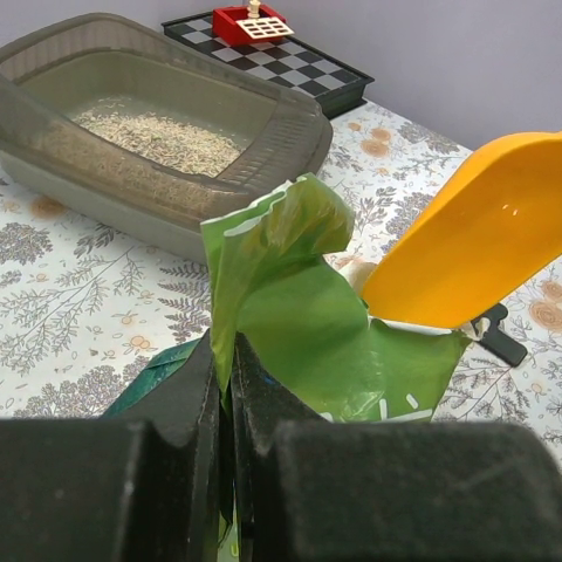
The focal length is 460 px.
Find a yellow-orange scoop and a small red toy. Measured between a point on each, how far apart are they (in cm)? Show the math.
Yellow-orange scoop: pixel (530, 193), depth ≈ 19.2 cm
Small red toy: pixel (266, 29), depth ≈ 68.9 cm
Difference in the image plane ≈ 35.5 cm
Depth difference = 68.9 - 19.2 = 49.7 cm
Total distance = √(difference in the image plane² + depth difference²) = √(35.5² + 49.7²) = 61.1 cm
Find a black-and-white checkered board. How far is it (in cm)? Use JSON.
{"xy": [289, 63], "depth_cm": 68.8}
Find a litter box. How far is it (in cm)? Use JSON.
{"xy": [151, 137], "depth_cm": 53.1}
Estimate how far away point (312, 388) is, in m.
0.182
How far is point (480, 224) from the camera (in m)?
0.203
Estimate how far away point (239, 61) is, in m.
0.678
